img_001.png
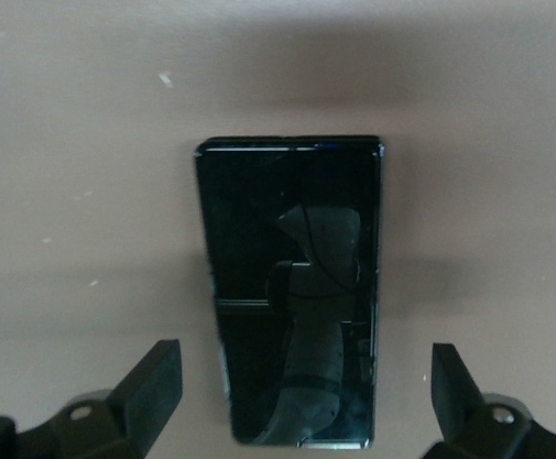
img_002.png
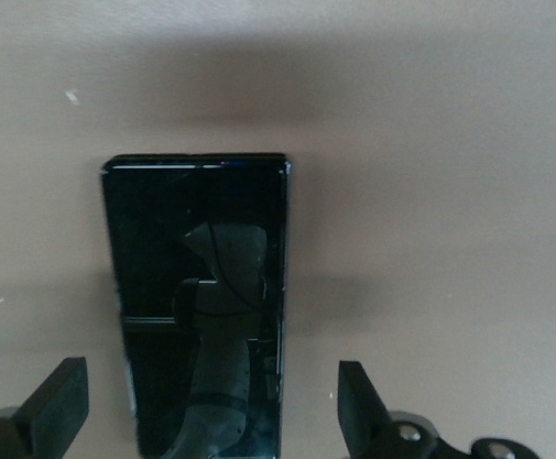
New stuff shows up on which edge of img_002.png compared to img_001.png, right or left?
Right.

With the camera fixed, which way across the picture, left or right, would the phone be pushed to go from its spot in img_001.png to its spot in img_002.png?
Left.

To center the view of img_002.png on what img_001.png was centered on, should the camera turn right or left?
Left.

